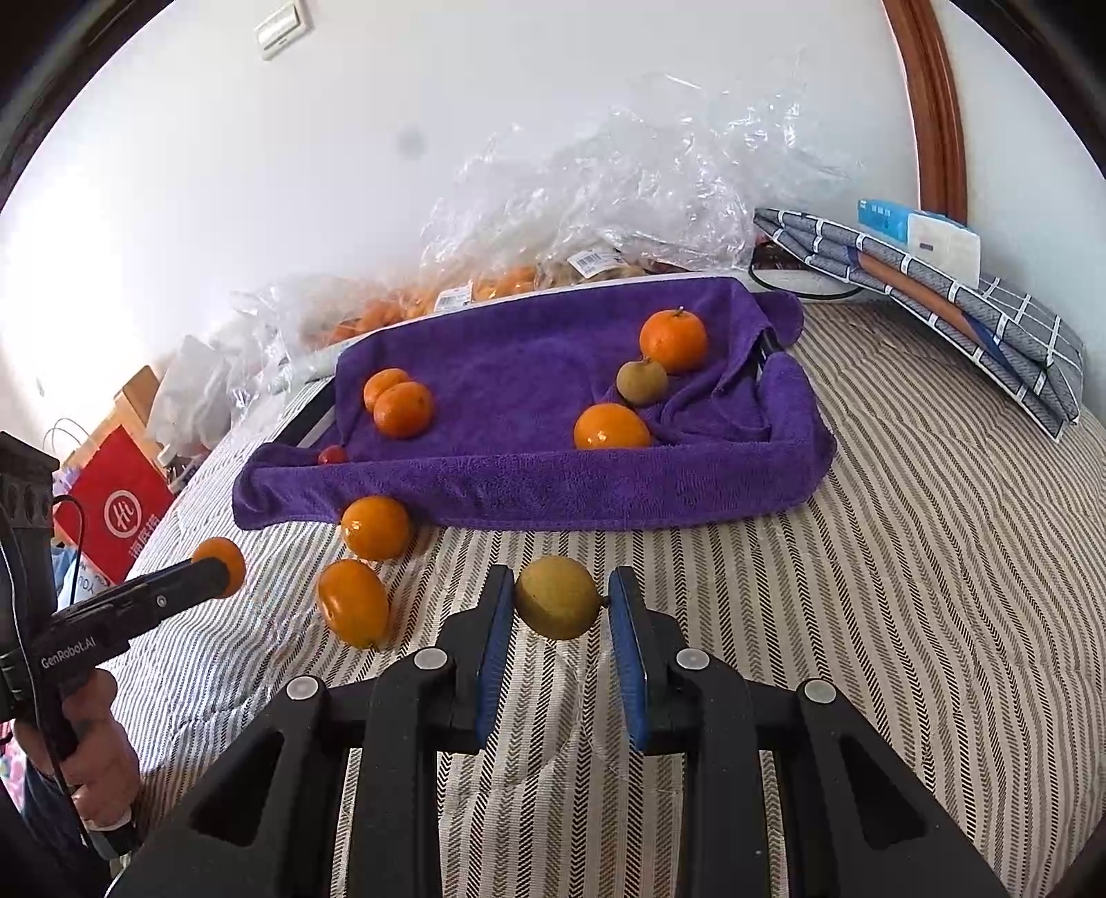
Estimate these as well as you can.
Input: Please work out how wide the dull yellow-green round fruit at column 558, row 598 is. (Unit: m)
Output: About 0.025 m, judging by the image.
Input: Please report the distance between the lens and the dull yellow-green round fruit at column 558, row 598. (Unit: m)
Output: Roughly 0.112 m from the viewpoint.
Input: please estimate depth for the small brownish fruit at column 641, row 380
(Unit: m)
Output: Approximately 0.225 m.
Input: Guess how far the purple terry towel at column 554, row 483 is from the lens. (Unit: m)
Output: The camera is 0.173 m from the purple terry towel at column 554, row 483.
